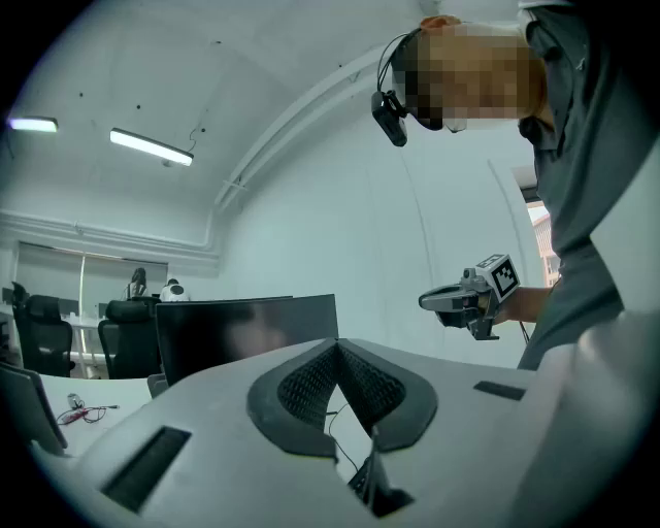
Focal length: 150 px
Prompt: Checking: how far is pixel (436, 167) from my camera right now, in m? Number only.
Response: 0.768

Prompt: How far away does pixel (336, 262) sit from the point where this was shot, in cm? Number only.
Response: 114.5

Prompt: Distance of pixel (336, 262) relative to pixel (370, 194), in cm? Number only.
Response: 55.1

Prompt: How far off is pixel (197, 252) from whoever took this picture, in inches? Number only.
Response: 91.0

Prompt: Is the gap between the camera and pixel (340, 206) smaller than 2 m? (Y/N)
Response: Y

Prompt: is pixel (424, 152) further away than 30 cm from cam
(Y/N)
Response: Y

